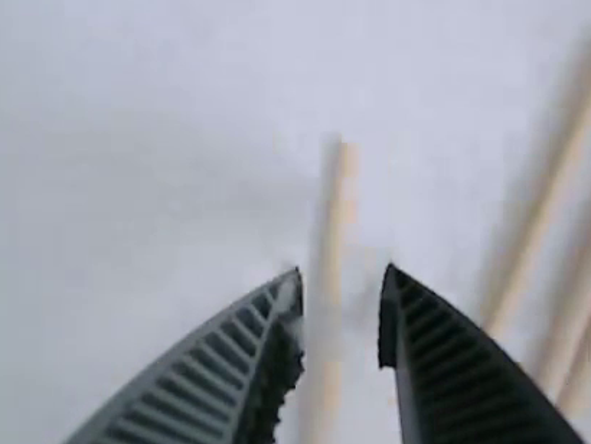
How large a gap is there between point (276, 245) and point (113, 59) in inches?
2.34

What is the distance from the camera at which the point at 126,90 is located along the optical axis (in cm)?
15.3

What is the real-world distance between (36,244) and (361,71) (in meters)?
0.093

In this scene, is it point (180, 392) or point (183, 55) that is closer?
point (180, 392)

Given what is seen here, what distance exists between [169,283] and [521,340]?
0.308ft

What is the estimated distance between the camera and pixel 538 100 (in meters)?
0.150

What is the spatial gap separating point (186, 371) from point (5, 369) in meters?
0.103

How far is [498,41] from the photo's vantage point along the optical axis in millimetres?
144

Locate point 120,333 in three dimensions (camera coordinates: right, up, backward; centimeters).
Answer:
(-4.6, -2.9, -18.0)

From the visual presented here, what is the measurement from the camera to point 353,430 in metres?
0.191

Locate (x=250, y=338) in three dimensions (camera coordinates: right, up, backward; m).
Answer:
(-0.008, -0.020, -0.115)

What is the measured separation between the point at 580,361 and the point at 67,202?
13.9cm

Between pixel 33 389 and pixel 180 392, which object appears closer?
pixel 180 392

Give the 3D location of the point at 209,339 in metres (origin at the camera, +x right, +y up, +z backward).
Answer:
(-0.014, -0.020, -0.114)

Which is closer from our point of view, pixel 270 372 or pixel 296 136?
pixel 270 372

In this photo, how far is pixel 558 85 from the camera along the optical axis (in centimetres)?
14.8

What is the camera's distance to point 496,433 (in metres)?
0.092

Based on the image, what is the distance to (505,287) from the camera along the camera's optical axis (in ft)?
0.555

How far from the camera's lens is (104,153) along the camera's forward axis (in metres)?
0.160

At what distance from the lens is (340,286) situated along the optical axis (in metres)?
0.171
